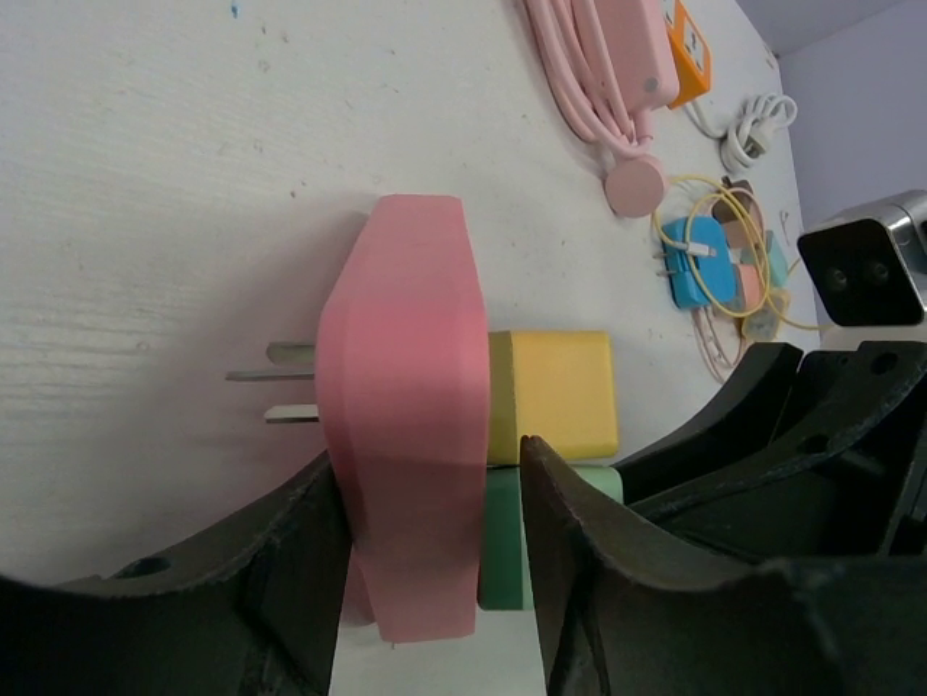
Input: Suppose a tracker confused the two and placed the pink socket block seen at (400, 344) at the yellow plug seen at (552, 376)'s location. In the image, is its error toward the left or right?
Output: right
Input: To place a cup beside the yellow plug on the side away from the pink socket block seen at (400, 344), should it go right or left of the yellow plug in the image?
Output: right
